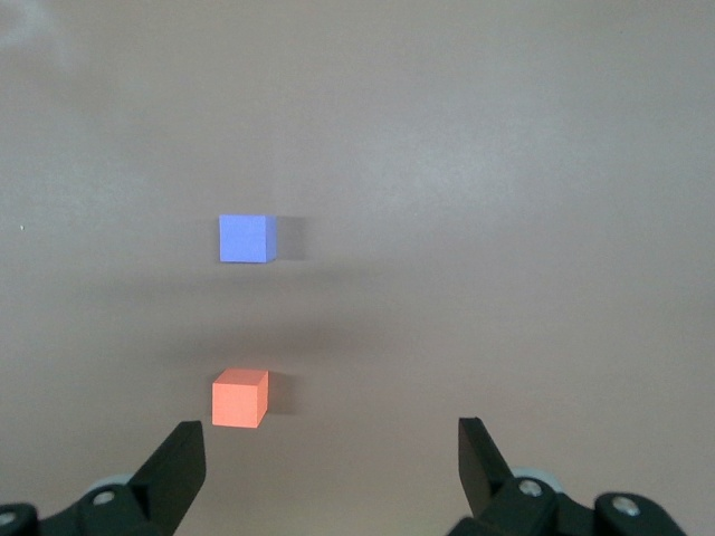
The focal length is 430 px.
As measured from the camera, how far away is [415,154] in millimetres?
592

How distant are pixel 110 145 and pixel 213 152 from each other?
14.9cm

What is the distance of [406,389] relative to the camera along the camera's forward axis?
2.092 ft

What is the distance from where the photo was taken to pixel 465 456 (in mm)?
158

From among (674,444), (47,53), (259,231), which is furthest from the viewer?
(674,444)

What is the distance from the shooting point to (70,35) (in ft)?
1.923

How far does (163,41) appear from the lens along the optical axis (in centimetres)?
58.3

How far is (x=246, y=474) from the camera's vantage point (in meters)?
0.665

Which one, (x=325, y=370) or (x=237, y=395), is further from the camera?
(x=325, y=370)

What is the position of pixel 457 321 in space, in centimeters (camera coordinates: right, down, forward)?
(14.0, 7.4, 62.1)

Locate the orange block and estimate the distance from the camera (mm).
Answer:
(240, 398), 584 mm

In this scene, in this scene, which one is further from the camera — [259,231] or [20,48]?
[20,48]

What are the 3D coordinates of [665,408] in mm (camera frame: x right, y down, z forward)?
(447, 203, 627)

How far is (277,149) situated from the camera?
597 millimetres

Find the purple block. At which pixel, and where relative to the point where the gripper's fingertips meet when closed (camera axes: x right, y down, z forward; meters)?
(247, 237), offset (-0.133, -0.101, 0.389)

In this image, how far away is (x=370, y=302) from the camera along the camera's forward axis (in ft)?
2.040

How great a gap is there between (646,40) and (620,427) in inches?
21.20

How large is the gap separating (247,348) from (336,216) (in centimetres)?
23.6

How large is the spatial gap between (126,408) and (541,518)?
707 mm
